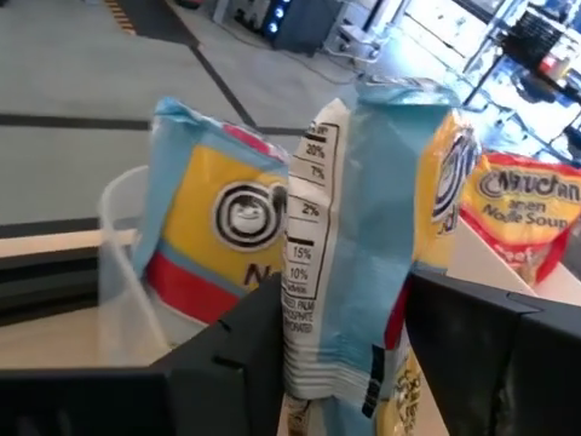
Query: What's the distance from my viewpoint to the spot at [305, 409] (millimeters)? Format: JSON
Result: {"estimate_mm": 91}
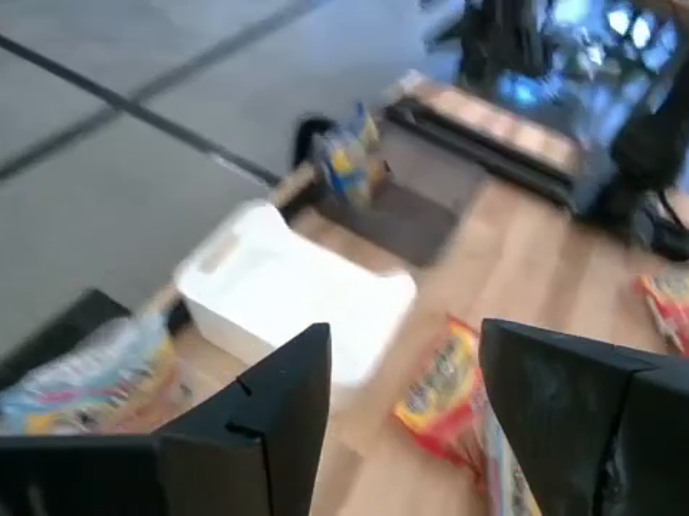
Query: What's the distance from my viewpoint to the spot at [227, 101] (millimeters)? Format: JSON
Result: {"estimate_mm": 2112}
